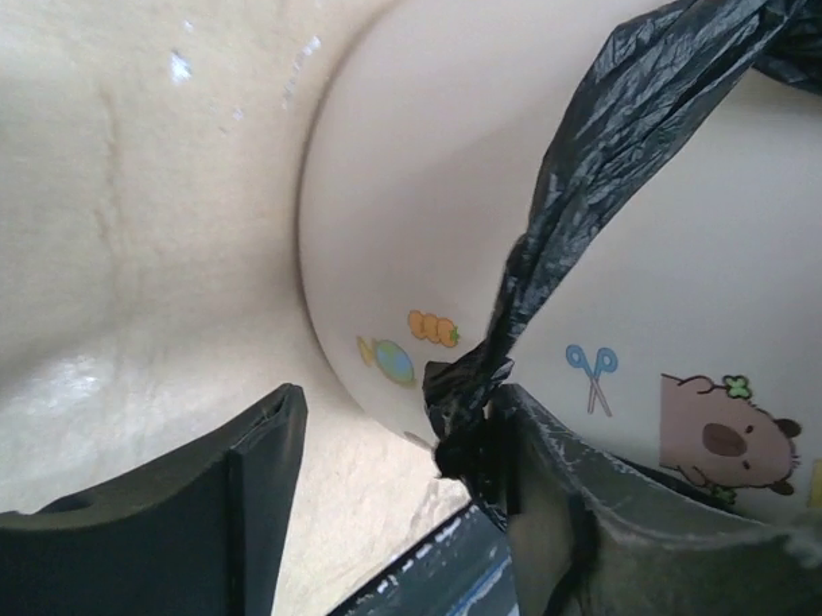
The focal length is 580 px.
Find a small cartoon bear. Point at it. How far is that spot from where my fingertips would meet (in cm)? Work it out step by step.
Where the fingertips would meet: pixel (404, 396), depth ≈ 14.8 cm
Small cartoon bear: pixel (725, 444), depth ≈ 12.0 cm
Forward = object depth − fingertip depth = 12.0 − 14.8 = -2.8 cm
Right of the fingertips ≈ 6.9 cm
Down from the fingertips ≈ 0.6 cm
Distance = √(forward² + right² + down²) = √((-2.8)² + 6.9² + 0.6²) = 7.5 cm
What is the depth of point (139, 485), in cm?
8.2
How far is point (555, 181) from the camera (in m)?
0.10
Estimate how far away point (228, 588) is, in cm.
9.6
